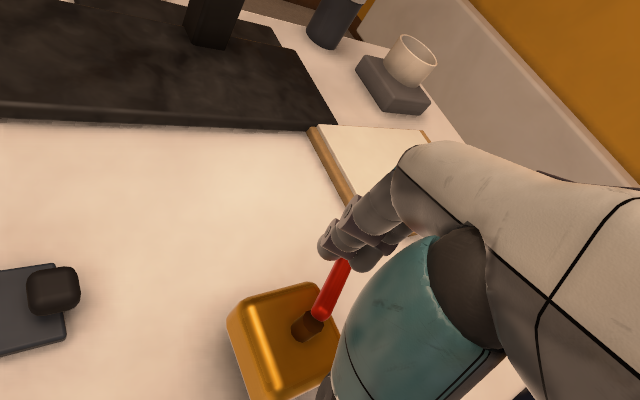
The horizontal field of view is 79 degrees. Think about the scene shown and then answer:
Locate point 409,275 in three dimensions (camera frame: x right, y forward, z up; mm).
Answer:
(22, 97, -19)

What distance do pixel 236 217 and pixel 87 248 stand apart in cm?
14.1

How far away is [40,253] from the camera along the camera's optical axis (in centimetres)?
30.1

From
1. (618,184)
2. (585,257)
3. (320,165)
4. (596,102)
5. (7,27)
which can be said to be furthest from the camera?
(596,102)

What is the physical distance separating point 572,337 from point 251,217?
0.38 metres

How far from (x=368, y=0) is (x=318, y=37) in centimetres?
219.5

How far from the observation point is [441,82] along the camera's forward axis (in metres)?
2.08

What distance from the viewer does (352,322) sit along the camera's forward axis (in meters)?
0.11

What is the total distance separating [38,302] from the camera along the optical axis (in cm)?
25.3

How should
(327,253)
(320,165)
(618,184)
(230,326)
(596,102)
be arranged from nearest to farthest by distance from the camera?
(327,253), (230,326), (320,165), (618,184), (596,102)

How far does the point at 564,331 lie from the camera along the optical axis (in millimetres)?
66

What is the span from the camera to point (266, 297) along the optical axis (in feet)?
0.98

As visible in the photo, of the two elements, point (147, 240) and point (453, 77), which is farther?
point (453, 77)

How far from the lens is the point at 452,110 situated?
6.693 feet

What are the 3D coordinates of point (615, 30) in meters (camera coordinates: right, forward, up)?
(1.238, 1.626, 0.710)

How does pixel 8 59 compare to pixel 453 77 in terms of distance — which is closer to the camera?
pixel 8 59

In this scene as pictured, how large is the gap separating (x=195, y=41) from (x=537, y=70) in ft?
6.10

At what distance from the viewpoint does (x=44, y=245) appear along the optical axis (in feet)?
1.00

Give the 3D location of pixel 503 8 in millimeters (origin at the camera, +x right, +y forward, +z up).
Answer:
(929, 1966, 970)

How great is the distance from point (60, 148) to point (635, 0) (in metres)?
2.08

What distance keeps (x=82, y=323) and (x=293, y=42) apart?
58.3 cm

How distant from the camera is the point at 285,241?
0.43m
